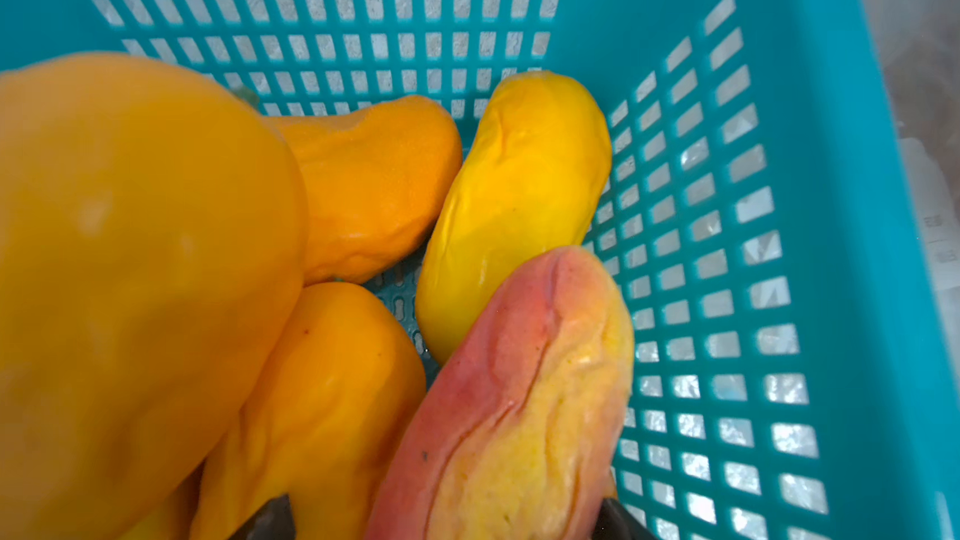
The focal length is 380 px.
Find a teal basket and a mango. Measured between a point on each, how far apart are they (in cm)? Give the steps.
Teal basket: at (792, 463), depth ~ 8.7 cm
Mango: at (498, 479), depth ~ 7.1 cm
Offset in the image plane ~ 7.1 cm
Depth offset = 8.7 - 7.1 = 1.6 cm
Total distance = sqrt(offset in the image plane**2 + depth offset**2) = sqrt(7.1**2 + 1.6**2) = 7.3 cm
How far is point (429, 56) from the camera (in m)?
0.151
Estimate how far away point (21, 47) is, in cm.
12.8
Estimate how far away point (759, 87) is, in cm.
9.4
